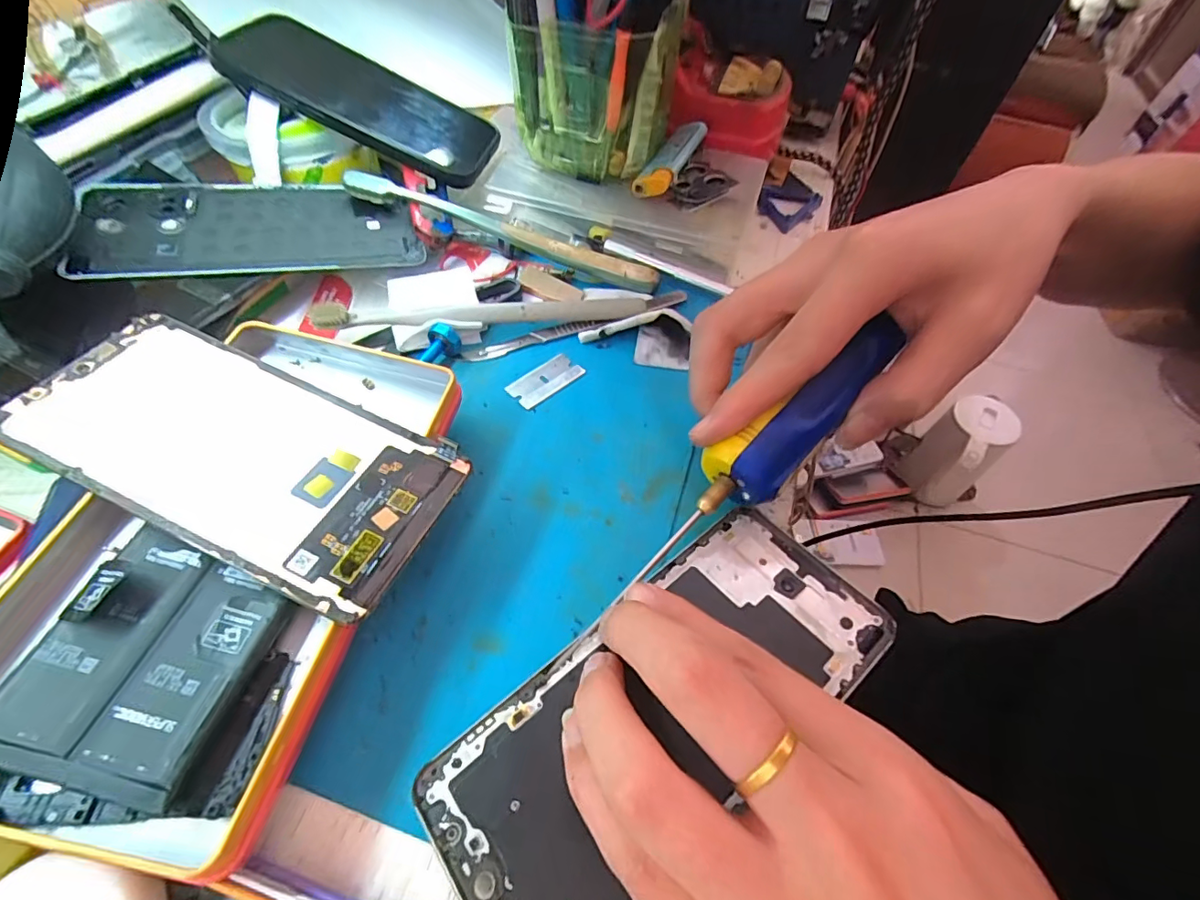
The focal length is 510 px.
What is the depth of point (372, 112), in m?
0.295
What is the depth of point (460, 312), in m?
0.263
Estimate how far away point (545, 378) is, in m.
0.258
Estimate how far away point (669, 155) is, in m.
0.317
